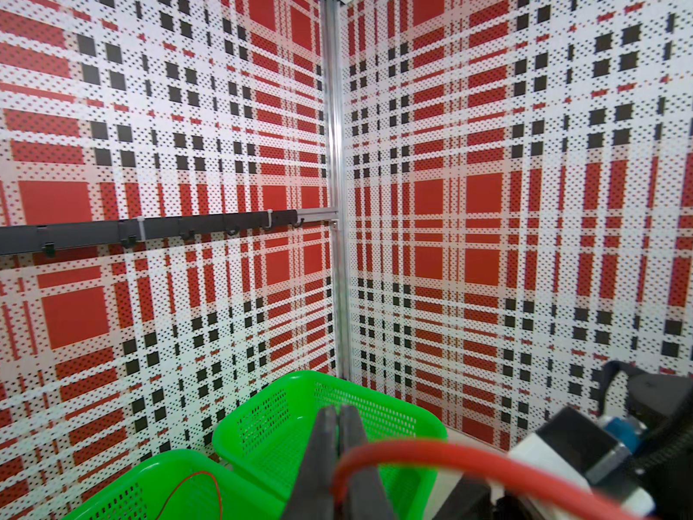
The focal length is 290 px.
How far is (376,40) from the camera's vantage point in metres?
0.682

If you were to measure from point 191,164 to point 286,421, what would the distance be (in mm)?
539

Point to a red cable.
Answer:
(432, 452)

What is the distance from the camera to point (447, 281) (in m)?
0.675

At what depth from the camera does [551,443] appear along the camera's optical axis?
0.497 feet

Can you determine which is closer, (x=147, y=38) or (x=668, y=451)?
(x=668, y=451)

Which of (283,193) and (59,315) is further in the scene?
(283,193)

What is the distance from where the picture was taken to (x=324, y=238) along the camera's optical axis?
0.799m

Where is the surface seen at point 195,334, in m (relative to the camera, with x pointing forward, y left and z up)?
(0.552, 0.291, -0.134)

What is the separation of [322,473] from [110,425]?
0.578 m

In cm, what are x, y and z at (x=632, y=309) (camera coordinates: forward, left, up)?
(49.8, -46.9, -7.5)

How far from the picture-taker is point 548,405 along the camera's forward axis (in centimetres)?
59.3

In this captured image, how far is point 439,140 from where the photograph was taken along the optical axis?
0.635 m

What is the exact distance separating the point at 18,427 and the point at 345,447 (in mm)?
554

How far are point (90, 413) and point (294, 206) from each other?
1.668 feet

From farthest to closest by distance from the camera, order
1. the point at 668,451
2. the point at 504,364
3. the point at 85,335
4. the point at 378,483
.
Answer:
the point at 504,364, the point at 85,335, the point at 668,451, the point at 378,483

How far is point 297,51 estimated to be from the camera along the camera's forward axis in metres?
0.675

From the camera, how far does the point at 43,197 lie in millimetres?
363
